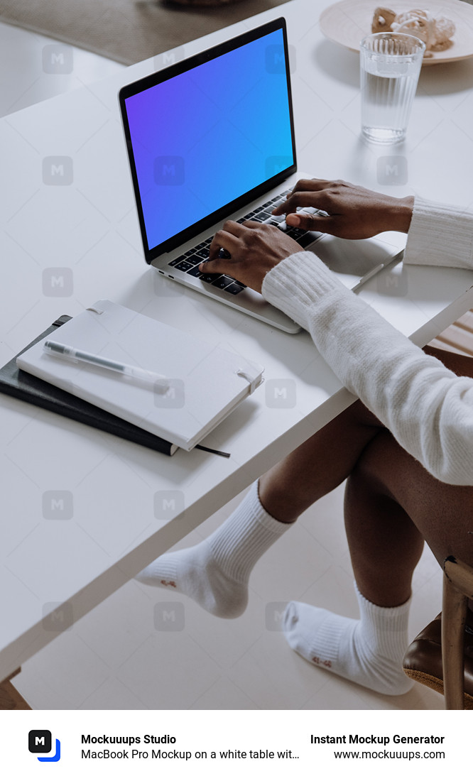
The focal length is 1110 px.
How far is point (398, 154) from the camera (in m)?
1.454
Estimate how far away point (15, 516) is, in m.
0.990
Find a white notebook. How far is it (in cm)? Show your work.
Pixel: (153, 352)
Endpoints: (37, 343), (248, 395)
Apparent size = √((248 − 37)² + (395 − 343)²) = 217 px
True size ≈ 21.1 cm
Depth = focal length × true size / apparent size = 1110 × 21.1 / 217 = 107.9 cm
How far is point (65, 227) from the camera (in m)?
1.303
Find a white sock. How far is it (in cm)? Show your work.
Pixel: (220, 560)
Endpoints: (178, 591), (273, 517)
Apparent size = √((273 − 178)² + (591 − 517)²) = 120 px
True size ≈ 16.1 cm
Depth = focal length × true size / apparent size = 1110 × 16.1 / 120 = 148.9 cm
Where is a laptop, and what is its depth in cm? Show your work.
Pixel: (224, 165)
Endpoints: (185, 60), (290, 332)
Apparent size = √((290 − 185)² + (332 − 60)²) = 292 px
True size ≈ 33.0 cm
Depth = focal length × true size / apparent size = 1110 × 33.0 / 292 = 125.4 cm
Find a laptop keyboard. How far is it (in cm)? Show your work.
Pixel: (257, 216)
Endpoints: (190, 274), (310, 209)
Apparent size = √((310 − 190)² + (274 − 209)²) = 136 px
True size ≈ 15.4 cm
Depth = focal length × true size / apparent size = 1110 × 15.4 / 136 = 125.7 cm
